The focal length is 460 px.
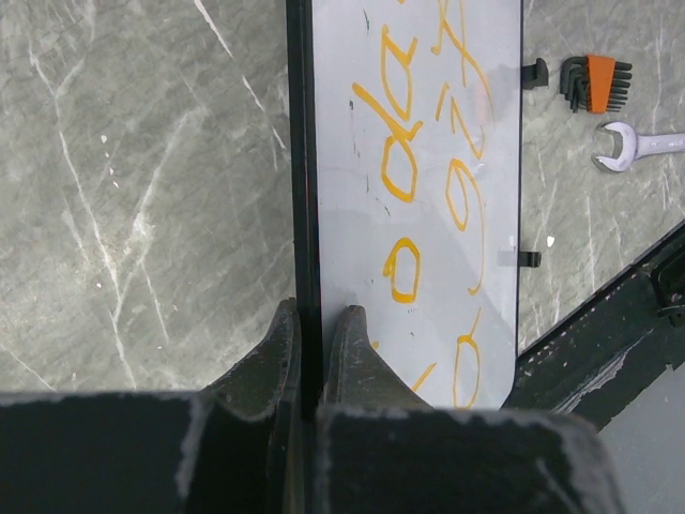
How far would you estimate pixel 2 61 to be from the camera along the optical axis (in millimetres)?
277

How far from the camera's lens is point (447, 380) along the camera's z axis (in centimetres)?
22.5

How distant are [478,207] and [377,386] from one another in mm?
190

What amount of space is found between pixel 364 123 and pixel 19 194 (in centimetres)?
24.8

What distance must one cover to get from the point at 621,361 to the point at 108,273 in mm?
467

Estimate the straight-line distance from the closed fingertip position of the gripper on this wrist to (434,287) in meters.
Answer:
0.07

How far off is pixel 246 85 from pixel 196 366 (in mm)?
202

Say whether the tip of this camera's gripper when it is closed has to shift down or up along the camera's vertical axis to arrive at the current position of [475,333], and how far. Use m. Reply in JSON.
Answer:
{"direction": "down", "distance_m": 0.025}

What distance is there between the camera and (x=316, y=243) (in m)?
0.13

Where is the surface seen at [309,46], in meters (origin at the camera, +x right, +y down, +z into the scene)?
(-0.009, -0.055, 0.122)

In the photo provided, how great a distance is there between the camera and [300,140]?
0.12 m

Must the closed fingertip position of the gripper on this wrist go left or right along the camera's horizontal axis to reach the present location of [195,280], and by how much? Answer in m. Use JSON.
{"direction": "left", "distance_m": 0.098}

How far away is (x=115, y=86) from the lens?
29.7 centimetres

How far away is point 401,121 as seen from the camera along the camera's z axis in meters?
0.17

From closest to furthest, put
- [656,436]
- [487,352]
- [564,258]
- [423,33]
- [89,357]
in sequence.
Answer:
[423,33] < [487,352] < [89,357] < [564,258] < [656,436]

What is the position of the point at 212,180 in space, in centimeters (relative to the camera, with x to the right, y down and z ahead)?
(-9.0, -5.3, 32.2)

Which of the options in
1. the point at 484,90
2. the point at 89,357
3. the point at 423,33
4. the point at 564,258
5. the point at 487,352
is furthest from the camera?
the point at 564,258

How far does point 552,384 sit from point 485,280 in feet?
0.74

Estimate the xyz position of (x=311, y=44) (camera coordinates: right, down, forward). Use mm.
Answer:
(-8, -56, 122)

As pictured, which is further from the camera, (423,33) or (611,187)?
(611,187)

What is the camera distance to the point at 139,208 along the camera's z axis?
308mm

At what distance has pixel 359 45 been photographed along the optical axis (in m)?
0.14

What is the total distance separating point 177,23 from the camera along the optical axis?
30.6cm

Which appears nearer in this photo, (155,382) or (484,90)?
(484,90)

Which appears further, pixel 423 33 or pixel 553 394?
pixel 553 394

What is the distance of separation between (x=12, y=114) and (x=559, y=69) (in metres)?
0.42

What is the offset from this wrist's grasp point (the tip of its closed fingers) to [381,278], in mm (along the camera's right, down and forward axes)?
(19, -11, 14)
